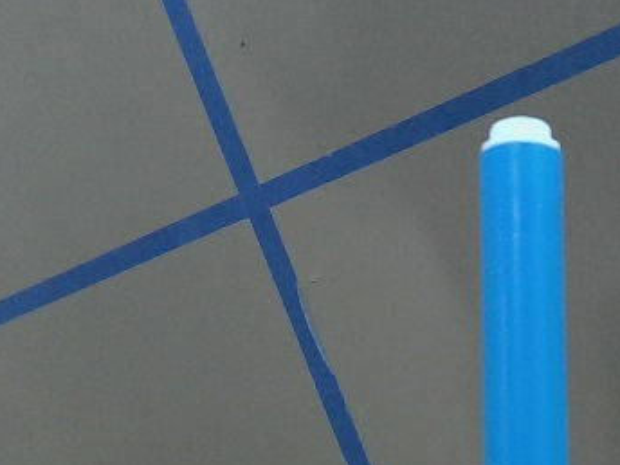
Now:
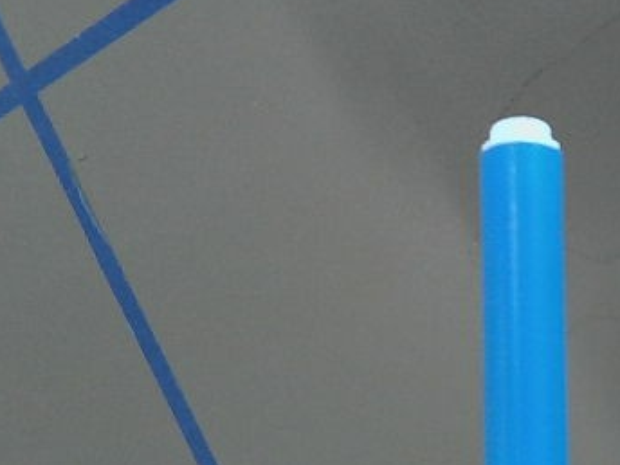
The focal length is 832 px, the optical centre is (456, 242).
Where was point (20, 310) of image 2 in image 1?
[211, 431]
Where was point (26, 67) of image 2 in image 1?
[259, 181]
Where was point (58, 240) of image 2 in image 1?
[270, 362]
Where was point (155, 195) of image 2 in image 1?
[395, 327]
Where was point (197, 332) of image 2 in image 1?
out of view
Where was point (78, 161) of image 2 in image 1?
[308, 283]
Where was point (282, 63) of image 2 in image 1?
[565, 208]
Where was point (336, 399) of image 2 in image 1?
out of view
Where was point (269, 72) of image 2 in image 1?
hidden
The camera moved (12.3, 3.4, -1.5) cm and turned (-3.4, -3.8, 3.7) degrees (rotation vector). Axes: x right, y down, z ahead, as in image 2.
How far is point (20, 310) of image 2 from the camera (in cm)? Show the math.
Match in image 1: (211, 431)
Lens distortion: small
Corrected for the turn = (211, 431) rotated by (3.4, 3.8, -3.7) degrees = (283, 390)
Shift in x = 283 - 20 = 263 px
Pixels from centre = 283 - 456 = -173 px
Depth = (focal length × move right - pixels from centre × move ahead) / shift = (832 × 12.3 - (-173) × (-1.5)) / 263 = (10233.6 - 259.5) / 263 = 9974.1 / 263 = 37.9 cm
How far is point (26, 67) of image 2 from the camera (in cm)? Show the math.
Match in image 1: (259, 181)
Lens distortion: small
Corrected for the turn = (259, 181) rotated by (3.4, 3.8, -3.7) degrees = (310, 143)
Shift in x = 310 - 26 = 284 px
Pixels from centre = 310 - 456 = -146 px
Depth = (focal length × move right - pixels from centre × move ahead) / shift = (832 × 12.3 - (-146) × (-1.5)) / 284 = (10233.6 - 219) / 284 = 10014.6 / 284 = 35.3 cm
